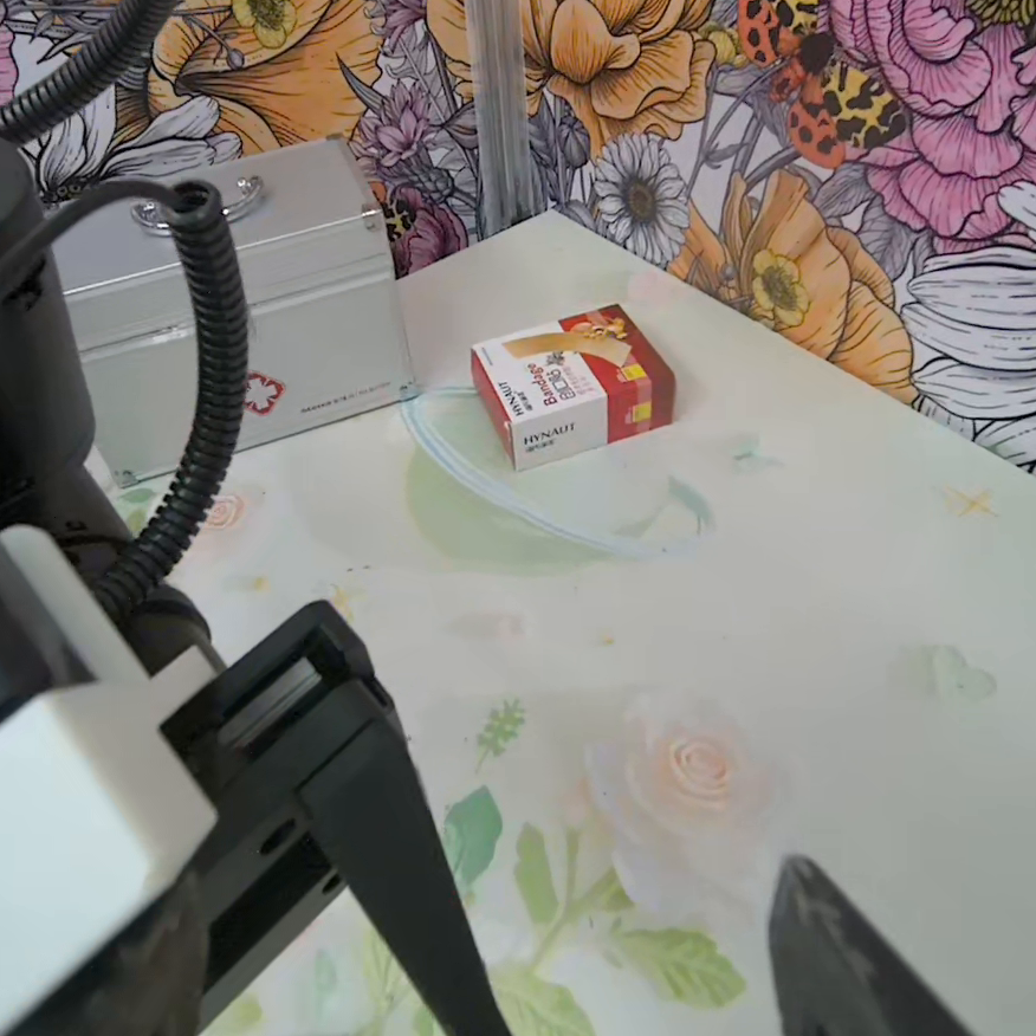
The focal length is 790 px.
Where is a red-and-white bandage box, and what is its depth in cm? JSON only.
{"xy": [574, 381], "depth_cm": 59.7}
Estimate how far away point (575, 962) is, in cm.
37.0
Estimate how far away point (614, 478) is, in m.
0.586
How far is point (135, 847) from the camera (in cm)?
7.3
